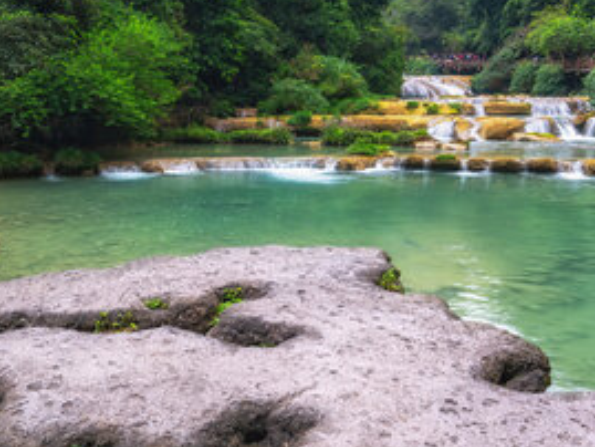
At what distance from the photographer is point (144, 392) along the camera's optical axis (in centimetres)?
253

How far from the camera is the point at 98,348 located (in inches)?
118

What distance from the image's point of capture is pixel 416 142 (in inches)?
873

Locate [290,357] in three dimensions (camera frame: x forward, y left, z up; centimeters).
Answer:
(294, 4, -63)

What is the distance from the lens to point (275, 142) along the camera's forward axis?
23.5m

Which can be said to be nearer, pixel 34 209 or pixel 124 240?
pixel 124 240

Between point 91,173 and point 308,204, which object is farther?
point 91,173

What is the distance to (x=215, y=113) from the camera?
26532 mm

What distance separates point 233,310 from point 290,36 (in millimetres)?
30240

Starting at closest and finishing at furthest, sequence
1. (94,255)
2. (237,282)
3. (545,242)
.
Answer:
1. (237,282)
2. (94,255)
3. (545,242)

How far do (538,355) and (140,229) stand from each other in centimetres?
690

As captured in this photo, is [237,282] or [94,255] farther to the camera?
[94,255]

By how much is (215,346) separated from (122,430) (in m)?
0.87

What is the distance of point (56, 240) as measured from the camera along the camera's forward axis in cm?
814

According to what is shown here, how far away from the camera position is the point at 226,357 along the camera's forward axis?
2.93 m

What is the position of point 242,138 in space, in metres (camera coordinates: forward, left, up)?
(23.57, 2.17, 3.21)

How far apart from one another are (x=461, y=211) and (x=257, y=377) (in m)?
9.09

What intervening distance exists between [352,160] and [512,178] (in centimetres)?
390

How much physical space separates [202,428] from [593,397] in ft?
5.43

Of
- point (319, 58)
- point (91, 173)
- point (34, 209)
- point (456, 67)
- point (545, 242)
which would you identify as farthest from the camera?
point (456, 67)

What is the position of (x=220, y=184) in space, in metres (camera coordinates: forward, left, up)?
(14.28, 1.82, 0.88)

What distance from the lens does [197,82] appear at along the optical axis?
26276 millimetres

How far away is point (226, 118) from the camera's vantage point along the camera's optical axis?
26079 mm
